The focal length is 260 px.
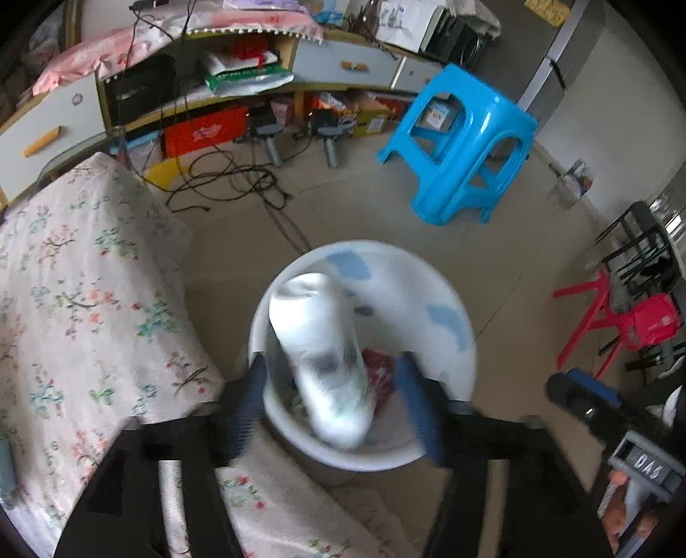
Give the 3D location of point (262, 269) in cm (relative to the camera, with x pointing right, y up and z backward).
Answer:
(-16.0, 4.2, -56.1)

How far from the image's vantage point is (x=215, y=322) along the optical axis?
0.478 metres

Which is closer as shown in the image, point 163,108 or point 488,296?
point 163,108

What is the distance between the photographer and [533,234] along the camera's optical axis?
3.290 ft

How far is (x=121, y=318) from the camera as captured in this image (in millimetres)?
142

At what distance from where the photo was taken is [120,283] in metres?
0.153

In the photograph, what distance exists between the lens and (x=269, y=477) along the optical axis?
0.410 ft

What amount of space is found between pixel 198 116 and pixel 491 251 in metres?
1.069

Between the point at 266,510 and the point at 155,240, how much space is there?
0.945ft

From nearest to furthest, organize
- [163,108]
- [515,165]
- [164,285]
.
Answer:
1. [164,285]
2. [163,108]
3. [515,165]

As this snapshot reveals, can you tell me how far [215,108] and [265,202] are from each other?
1.231ft

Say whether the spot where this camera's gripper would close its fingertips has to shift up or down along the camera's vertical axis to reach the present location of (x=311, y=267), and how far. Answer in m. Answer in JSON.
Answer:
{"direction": "up", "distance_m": 0.052}

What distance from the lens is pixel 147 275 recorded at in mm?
170

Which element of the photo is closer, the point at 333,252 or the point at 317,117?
the point at 333,252

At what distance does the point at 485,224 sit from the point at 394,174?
0.405 metres

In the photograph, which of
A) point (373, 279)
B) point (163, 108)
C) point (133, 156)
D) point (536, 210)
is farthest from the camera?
point (536, 210)

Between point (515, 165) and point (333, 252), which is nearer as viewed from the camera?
point (333, 252)

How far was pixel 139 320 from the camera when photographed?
0.480 ft

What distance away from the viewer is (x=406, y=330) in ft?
0.901

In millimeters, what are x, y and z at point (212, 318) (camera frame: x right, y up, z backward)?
(-242, -58, -480)

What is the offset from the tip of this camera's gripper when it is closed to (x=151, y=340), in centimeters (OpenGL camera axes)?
(-12.3, 0.0, -1.3)

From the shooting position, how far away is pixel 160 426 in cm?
6.2

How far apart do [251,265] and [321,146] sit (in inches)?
21.32

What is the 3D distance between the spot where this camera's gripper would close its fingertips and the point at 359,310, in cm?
16.0

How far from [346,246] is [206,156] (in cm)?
71.7

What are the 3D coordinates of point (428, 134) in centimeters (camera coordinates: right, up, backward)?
(38.1, 62.6, -89.1)

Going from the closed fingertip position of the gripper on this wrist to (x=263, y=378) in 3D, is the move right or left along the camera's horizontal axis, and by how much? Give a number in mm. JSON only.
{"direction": "left", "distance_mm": 29}
